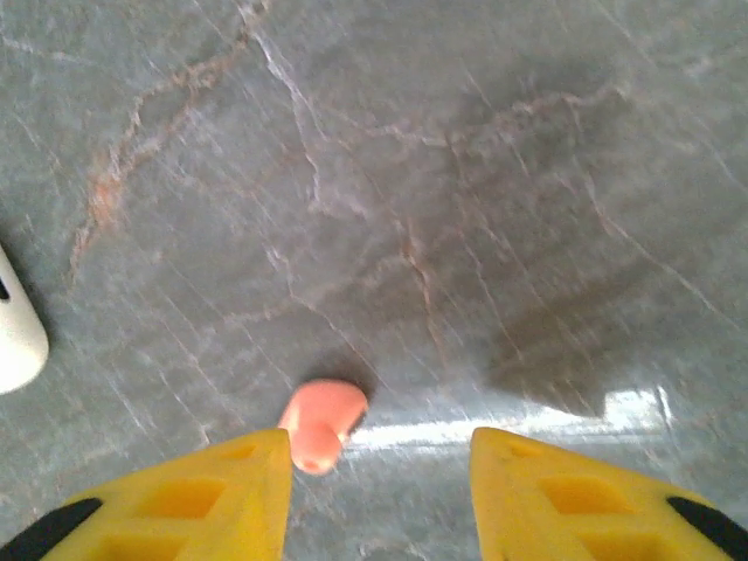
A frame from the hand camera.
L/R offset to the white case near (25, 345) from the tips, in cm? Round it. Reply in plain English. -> In the left-right direction, the white case near (25, 345) is displaced from the claw by 10 cm left.
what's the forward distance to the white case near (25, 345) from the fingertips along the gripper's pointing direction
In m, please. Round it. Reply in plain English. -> Along where the gripper points, the separation between its tips and the white case near (25, 345) is 0.04 m.
